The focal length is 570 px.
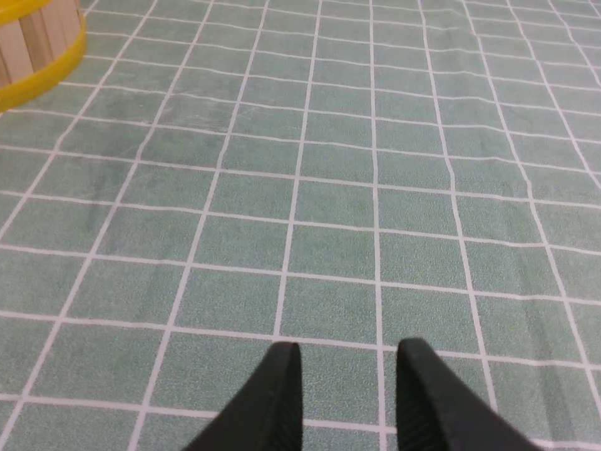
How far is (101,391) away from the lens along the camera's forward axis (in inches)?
9.44

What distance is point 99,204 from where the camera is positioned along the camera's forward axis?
1.064 feet

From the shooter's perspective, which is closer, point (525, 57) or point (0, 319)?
point (0, 319)

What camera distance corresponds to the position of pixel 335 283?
29.1 cm

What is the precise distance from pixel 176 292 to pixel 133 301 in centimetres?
2.0

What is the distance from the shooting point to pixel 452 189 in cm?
35.4

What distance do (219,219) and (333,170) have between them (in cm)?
8.4

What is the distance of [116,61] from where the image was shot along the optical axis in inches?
17.49

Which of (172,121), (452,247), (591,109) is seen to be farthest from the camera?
(591,109)

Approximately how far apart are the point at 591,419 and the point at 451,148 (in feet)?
0.663

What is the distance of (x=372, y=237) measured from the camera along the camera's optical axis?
318 mm

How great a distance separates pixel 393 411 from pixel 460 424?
0.551ft

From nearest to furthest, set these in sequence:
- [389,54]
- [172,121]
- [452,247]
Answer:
[452,247] < [172,121] < [389,54]

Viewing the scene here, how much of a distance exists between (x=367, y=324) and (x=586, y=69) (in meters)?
0.353

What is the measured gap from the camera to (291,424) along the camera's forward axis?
95 millimetres

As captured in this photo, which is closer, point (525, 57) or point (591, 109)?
point (591, 109)

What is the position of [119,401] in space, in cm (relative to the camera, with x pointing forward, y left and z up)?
(23.7, 7.4, -7.2)

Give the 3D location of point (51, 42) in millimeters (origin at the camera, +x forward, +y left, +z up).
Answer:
(399, 169, 124)

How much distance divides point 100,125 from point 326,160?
0.490 feet

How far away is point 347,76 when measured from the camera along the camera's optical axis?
0.453m

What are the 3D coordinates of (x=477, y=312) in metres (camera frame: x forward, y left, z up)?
(0.282, -0.089, -0.044)

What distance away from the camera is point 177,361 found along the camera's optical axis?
252mm

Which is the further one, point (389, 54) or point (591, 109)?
point (389, 54)
